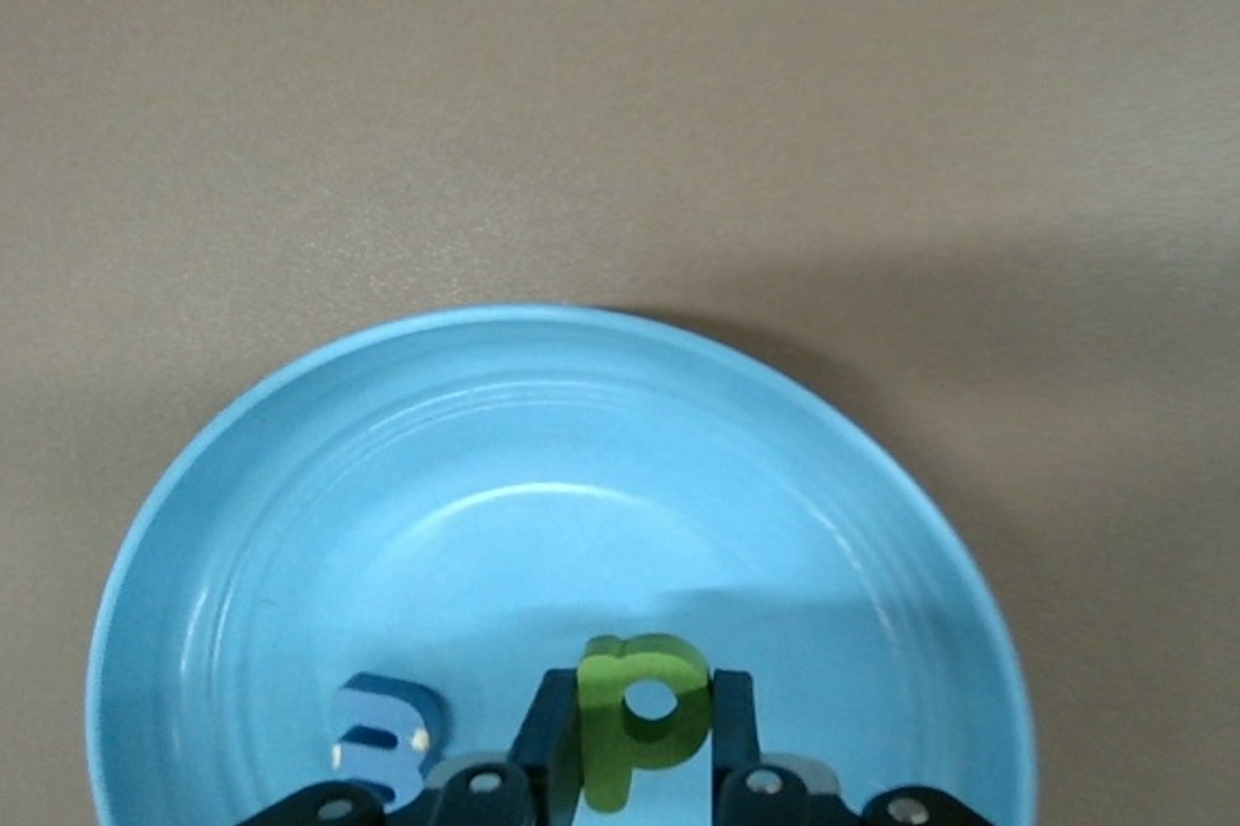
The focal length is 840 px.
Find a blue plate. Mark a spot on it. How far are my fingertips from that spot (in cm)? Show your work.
Where the fingertips would meet: pixel (644, 749), depth ~ 16.4 cm
Blue plate: pixel (458, 494), depth ~ 18.7 cm
Forward = object depth - fingertip depth = 18.7 - 16.4 = 2.3 cm
Right of the fingertips ~ -4.3 cm
Down from the fingertips ~ -4.9 cm
Distance = sqrt(forward**2 + right**2 + down**2) = sqrt(2.3**2 + (-4.3)**2 + (-4.9)**2) = 6.9 cm
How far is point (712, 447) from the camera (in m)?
0.178
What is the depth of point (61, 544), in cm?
20.4
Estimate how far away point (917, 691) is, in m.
0.180
